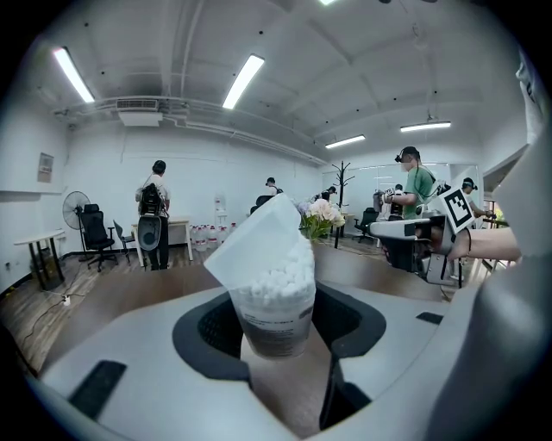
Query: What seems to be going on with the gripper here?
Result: The gripper seems to be handling a clear cup filled with small white pieces at a table.
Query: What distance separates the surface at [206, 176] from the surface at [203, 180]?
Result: approximately 0.12 meters
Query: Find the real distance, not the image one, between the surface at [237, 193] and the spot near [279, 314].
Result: approximately 3.38 meters
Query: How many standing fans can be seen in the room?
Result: One
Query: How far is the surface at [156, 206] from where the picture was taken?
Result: approximately 1.29 meters
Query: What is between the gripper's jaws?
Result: A clear cup full of small white pieces
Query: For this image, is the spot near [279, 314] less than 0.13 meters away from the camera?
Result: yes
